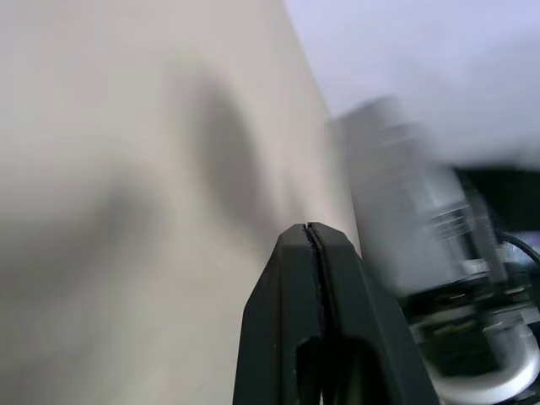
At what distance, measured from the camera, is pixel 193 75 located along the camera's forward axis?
0.705ft

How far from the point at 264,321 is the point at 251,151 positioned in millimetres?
218

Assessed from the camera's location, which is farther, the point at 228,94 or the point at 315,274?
the point at 228,94

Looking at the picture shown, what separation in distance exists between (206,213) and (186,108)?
0.07 m

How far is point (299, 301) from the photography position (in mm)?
63

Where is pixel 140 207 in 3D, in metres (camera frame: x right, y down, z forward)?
(-0.053, 0.001, 0.136)

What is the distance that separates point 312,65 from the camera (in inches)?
25.53

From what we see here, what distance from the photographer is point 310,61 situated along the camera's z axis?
0.64 m

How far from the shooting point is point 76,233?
106mm

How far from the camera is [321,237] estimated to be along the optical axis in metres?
0.08

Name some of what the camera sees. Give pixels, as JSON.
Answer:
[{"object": "blurred housing", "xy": [397, 193]}]

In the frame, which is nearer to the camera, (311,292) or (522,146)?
(311,292)

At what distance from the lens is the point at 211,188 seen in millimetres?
197

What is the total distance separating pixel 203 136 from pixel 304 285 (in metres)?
0.16

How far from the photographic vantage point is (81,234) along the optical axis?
0.11m

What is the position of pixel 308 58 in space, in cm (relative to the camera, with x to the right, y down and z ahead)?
(7.7, -29.1, 65.7)

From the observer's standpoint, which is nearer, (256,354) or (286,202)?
(256,354)

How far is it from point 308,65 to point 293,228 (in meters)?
0.64
